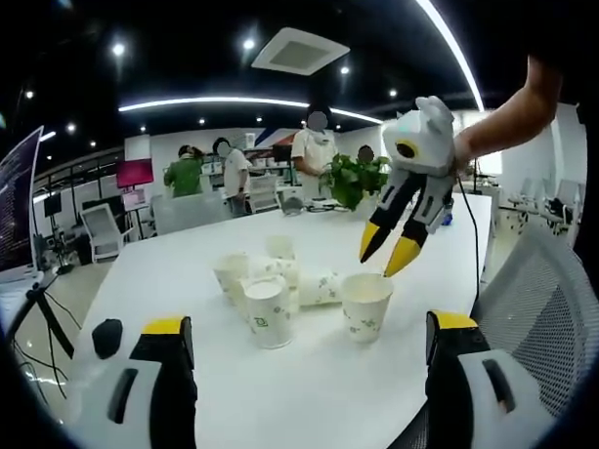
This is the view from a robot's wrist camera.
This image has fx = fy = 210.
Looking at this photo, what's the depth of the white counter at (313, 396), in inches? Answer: 6.8 inches
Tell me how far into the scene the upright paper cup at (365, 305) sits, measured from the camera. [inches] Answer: 8.6 inches
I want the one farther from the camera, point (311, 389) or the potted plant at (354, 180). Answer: the potted plant at (354, 180)
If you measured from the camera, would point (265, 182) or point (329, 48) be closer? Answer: point (329, 48)
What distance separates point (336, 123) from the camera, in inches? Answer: 229.3 inches
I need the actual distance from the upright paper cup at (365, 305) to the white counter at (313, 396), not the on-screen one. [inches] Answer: 5.0 inches
